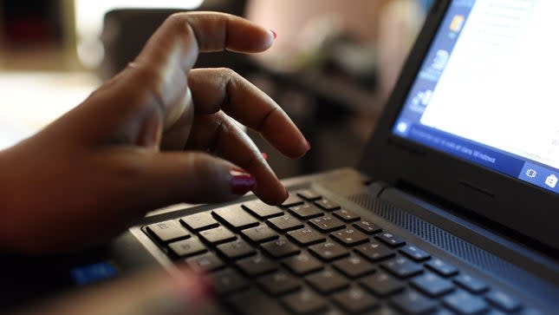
At what distance from the camera does the black keycap seen at x=235, y=217 appear? Report lengths in cm. Number only.
Answer: 35.9
